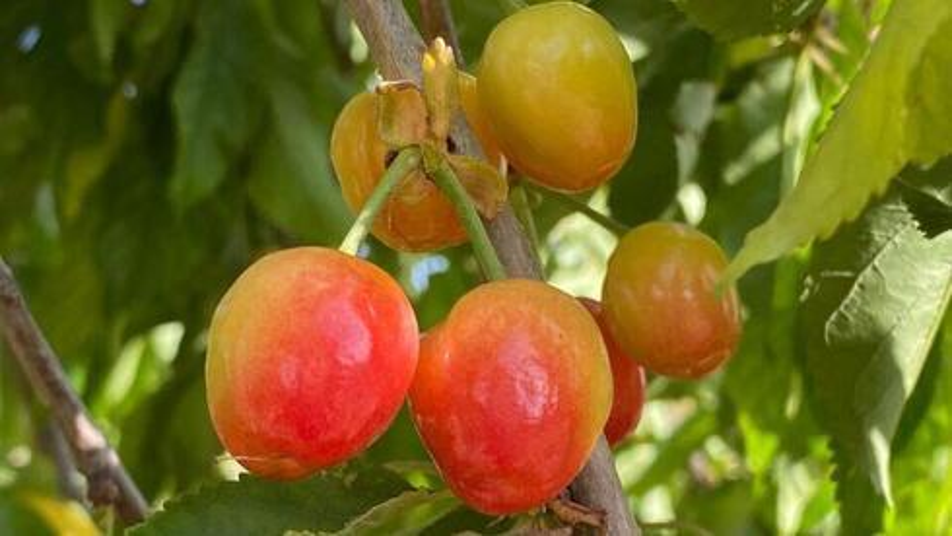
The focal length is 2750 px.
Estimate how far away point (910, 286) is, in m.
0.358
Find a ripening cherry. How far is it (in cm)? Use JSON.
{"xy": [511, 395], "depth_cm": 26.9}
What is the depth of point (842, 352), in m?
0.355
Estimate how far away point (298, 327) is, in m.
0.266
